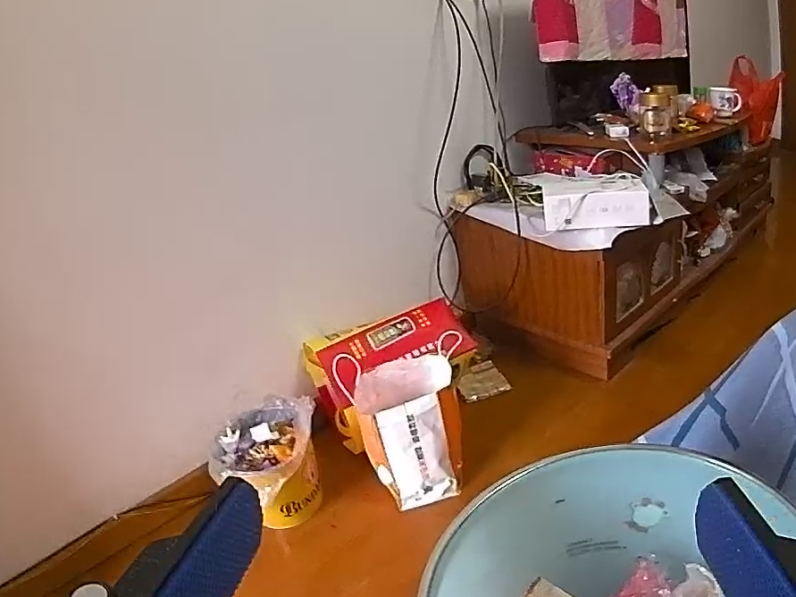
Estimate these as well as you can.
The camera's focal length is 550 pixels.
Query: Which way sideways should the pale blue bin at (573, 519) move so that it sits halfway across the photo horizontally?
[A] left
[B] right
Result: A
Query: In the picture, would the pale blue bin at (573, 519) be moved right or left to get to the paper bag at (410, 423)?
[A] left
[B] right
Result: A
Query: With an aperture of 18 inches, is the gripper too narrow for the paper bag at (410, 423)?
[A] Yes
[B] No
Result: B
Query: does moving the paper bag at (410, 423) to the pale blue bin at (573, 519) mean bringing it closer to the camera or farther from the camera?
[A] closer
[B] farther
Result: A
